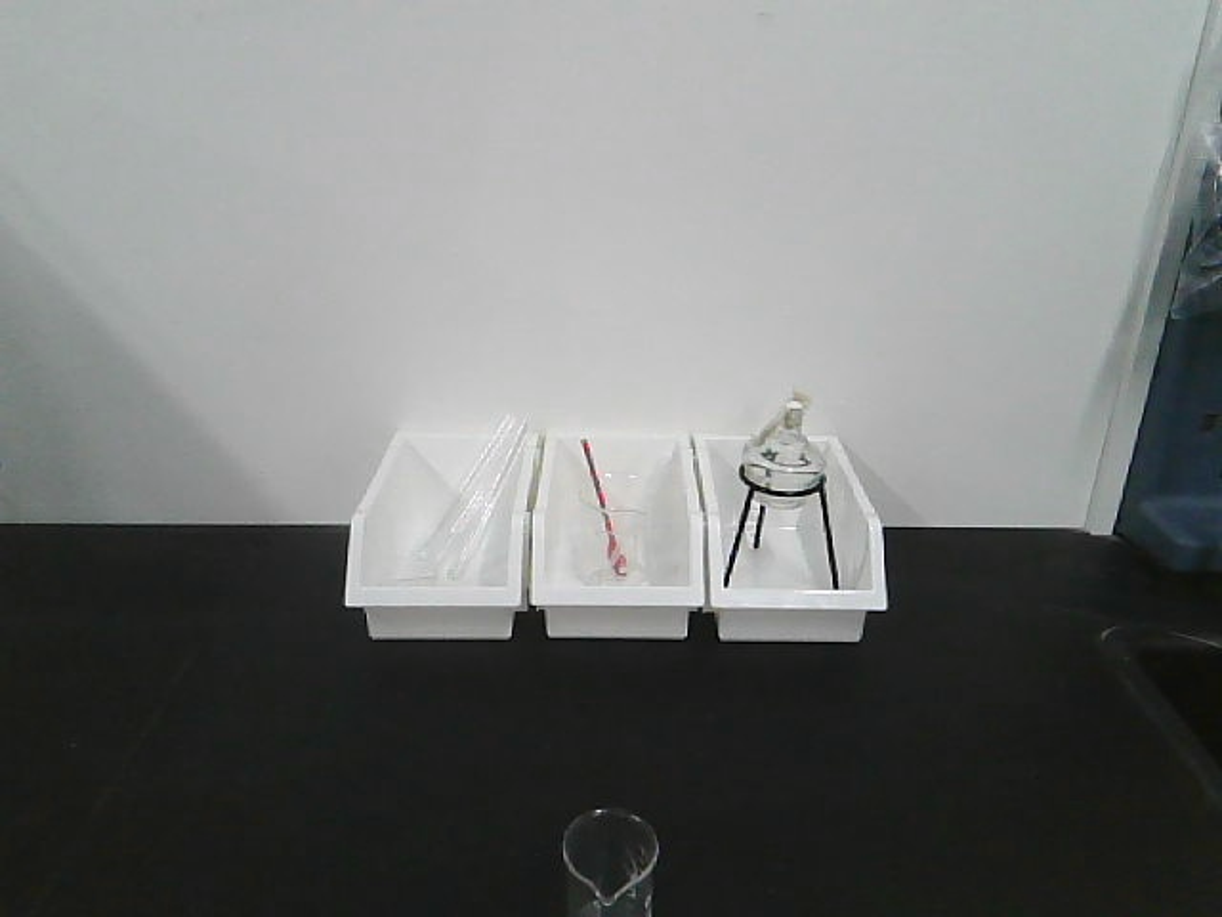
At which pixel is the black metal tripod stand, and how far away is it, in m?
(758, 518), 1.022 m
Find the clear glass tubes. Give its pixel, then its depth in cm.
(480, 503), 100.4 cm
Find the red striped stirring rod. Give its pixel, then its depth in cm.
(619, 560), 96.2 cm
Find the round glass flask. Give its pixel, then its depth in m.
(781, 463), 0.906 m
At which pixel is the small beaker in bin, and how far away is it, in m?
(596, 564), 0.966 m
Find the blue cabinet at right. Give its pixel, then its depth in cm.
(1171, 503), 100.1 cm
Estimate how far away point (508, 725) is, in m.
0.768
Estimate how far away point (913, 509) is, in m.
1.048
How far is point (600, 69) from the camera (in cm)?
86.6
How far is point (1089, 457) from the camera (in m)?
1.014
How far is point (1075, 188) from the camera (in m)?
0.907
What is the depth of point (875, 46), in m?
0.859
